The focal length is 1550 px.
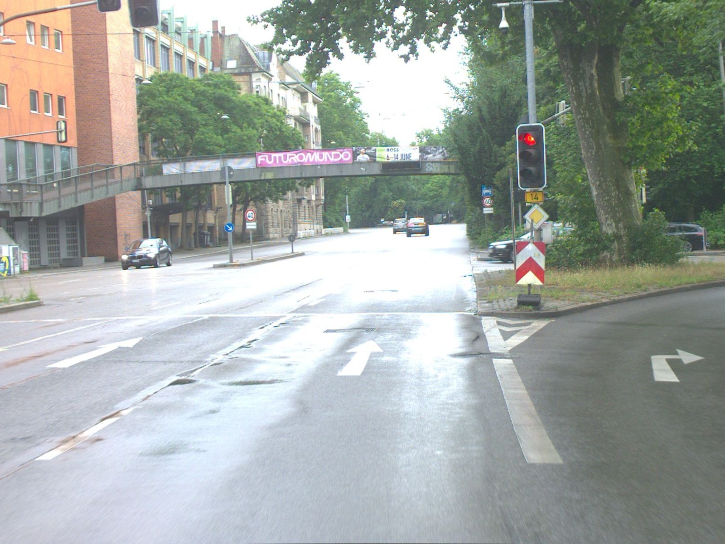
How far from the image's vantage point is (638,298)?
31.1 metres

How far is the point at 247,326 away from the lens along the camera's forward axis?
24079 millimetres

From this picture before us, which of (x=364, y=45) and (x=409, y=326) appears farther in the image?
(x=364, y=45)

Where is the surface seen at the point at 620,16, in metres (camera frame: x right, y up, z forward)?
(7.54, 7.43, 45.36)

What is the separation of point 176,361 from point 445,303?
42.5ft

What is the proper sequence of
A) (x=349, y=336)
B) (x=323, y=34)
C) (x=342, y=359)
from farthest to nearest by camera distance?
(x=323, y=34) > (x=349, y=336) > (x=342, y=359)

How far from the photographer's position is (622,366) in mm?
18008

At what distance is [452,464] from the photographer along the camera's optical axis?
10.1 meters

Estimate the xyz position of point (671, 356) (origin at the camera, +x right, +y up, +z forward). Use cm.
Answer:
(386, -105, 1941)

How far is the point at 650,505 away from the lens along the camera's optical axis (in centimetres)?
867

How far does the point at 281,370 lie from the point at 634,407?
4.96 metres

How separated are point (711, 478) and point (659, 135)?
123 feet

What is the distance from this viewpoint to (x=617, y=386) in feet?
51.5

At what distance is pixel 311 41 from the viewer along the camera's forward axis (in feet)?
129

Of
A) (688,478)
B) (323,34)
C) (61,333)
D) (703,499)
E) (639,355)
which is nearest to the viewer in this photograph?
(703,499)

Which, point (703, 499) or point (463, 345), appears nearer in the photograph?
point (703, 499)

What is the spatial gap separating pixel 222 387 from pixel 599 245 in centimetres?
3065

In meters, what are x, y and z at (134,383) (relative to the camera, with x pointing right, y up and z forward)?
(-2.33, -1.13, 15.89)

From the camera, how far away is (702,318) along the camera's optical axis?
26857mm

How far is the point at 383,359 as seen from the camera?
18177mm

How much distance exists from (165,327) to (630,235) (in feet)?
75.1

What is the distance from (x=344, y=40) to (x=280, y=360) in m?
22.8

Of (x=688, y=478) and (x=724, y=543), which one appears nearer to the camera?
(x=724, y=543)
